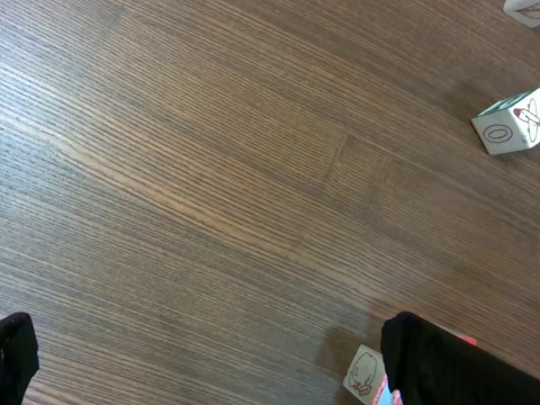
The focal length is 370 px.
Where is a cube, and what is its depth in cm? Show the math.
Location: (513, 125)
Endpoints: (503, 100), (528, 148)
Span in pixels = sqrt((528 - 503)^2 + (148 - 100)^2) = 54 px
Real span: about 3.6 cm
Depth = focal length * real span / span in pixels = 370 * 3.6 / 54 = 24.7 cm
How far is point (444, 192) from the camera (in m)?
0.259
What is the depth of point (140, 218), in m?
0.222
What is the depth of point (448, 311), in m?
0.255
